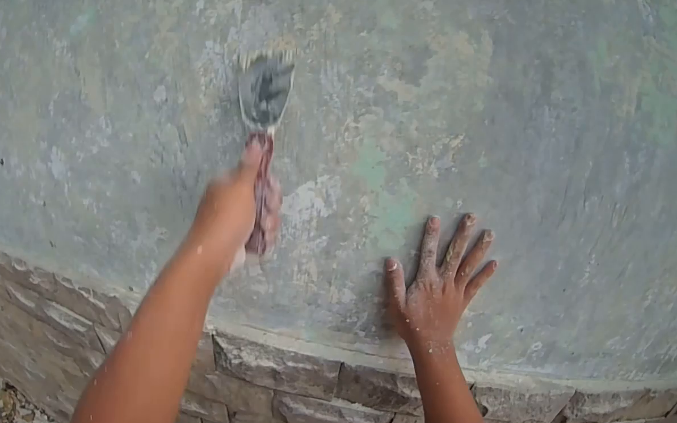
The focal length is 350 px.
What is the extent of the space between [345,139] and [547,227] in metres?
0.255

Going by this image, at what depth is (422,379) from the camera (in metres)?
0.353

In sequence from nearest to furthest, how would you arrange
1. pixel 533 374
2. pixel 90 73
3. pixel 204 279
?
pixel 204 279, pixel 90 73, pixel 533 374

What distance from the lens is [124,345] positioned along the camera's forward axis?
0.210 metres

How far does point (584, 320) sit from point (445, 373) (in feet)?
0.801

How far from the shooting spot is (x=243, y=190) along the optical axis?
28.3 centimetres

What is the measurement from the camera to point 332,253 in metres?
0.416

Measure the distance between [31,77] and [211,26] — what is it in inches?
14.15

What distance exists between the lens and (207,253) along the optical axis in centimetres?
25.8

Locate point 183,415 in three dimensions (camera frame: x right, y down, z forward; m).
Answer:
(-0.319, 0.440, 0.604)

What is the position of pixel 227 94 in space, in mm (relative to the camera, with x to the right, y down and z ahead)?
(-118, -132, 358)

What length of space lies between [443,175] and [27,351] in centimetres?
129.7

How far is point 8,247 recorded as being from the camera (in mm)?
544

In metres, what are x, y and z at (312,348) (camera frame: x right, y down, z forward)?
(-0.033, 0.193, 0.468)

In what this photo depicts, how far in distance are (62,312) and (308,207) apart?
2.005 ft

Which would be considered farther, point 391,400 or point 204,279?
point 391,400

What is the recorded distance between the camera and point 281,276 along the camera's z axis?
0.444 m

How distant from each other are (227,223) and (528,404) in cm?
51.0

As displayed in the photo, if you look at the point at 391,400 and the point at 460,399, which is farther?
the point at 391,400

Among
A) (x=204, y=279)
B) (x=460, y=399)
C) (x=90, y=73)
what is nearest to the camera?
(x=204, y=279)

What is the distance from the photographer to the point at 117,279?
0.510 metres

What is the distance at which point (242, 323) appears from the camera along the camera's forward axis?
48.5 cm
